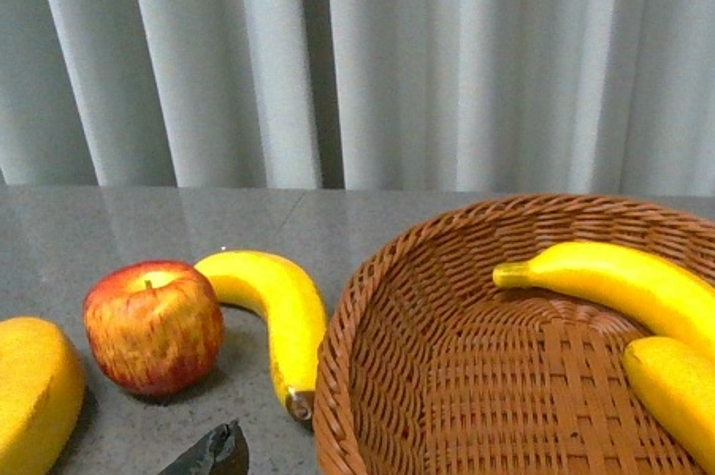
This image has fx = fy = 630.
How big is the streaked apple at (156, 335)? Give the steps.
Actual size ≈ 7.6 cm
Opposite edges: (139, 264), (171, 393)
Apparent size = √((171 - 139)² + (393 - 264)²) = 133 px
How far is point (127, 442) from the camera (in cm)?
32.2
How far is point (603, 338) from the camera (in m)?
0.38
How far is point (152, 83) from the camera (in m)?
0.63
